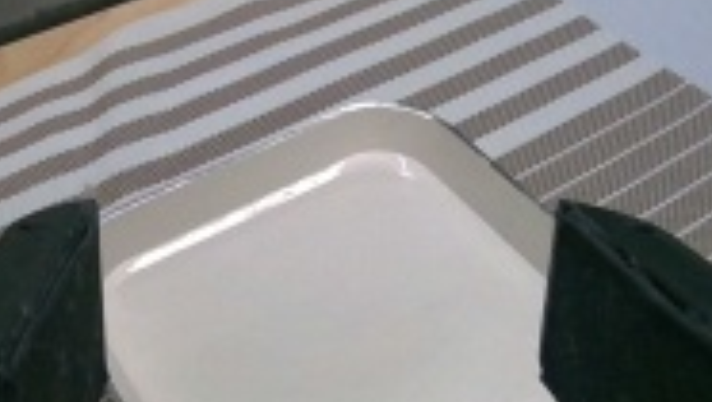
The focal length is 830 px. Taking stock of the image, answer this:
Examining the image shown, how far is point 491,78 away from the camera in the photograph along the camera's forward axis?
1.172 feet

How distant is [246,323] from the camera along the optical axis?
26.2 centimetres

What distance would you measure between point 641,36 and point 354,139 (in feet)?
0.506

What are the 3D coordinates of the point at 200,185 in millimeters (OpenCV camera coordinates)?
(-54, -5, 283)

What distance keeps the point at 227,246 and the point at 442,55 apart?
13.9 cm

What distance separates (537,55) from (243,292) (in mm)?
178

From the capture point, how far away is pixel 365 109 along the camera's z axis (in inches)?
12.29

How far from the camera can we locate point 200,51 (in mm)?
354

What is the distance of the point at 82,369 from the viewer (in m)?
0.086

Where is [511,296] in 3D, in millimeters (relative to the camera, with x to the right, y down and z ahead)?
(49, 31, 279)

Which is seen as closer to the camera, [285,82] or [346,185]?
[346,185]

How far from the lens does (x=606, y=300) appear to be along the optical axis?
0.305 feet

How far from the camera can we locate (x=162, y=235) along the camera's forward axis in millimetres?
277

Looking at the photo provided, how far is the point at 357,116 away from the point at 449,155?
0.036m

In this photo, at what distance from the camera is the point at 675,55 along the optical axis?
1.245 feet

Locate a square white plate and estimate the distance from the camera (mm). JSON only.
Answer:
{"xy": [346, 388], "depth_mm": 250}

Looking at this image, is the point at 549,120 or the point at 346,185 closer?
the point at 346,185

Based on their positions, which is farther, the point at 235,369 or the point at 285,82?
the point at 285,82
